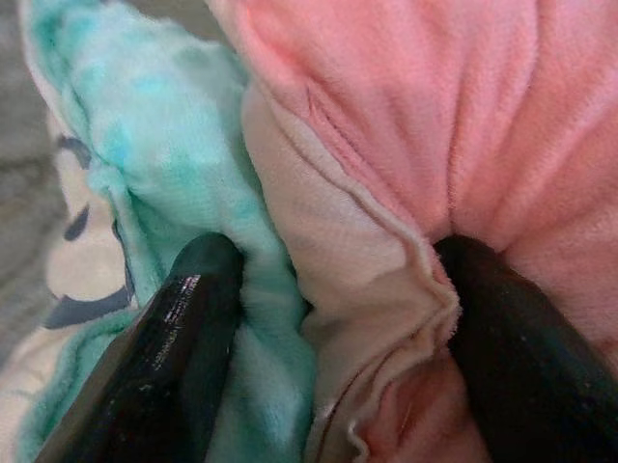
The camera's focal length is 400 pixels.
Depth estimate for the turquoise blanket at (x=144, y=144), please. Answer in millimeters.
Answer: 104 millimeters.
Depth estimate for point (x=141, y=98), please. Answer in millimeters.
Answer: 111 millimeters.
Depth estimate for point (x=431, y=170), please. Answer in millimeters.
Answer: 83 millimeters.
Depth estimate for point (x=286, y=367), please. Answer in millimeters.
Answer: 86 millimeters.
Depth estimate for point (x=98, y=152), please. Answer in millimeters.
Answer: 107 millimeters.
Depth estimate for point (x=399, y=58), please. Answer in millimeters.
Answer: 72 millimeters.
